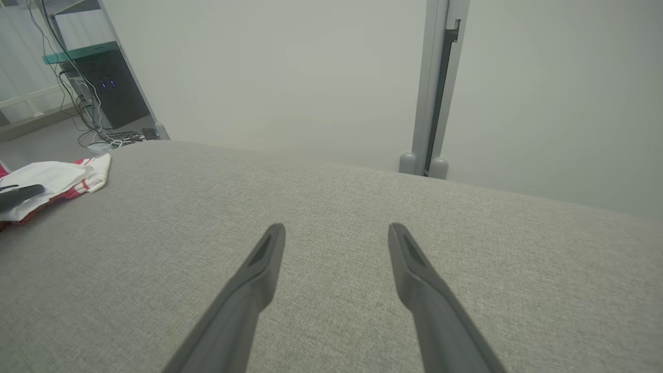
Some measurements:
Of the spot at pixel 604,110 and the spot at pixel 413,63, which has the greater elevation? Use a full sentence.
Of the spot at pixel 604,110 and the spot at pixel 413,63, the spot at pixel 413,63 is higher.

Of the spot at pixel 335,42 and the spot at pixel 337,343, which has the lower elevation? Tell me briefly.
The one that's lower is the spot at pixel 337,343.

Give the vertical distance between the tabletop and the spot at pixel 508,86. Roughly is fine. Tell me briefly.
The spot at pixel 508,86 is 45mm above the tabletop.

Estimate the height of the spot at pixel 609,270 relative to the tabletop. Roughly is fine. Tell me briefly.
The spot at pixel 609,270 is 0mm above the tabletop.

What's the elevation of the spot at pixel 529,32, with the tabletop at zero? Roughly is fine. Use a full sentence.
Relative to the tabletop, the height of the spot at pixel 529,32 is 130mm.

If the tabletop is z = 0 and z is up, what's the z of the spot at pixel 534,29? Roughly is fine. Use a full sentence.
Relative to the tabletop, the height of the spot at pixel 534,29 is 134mm.

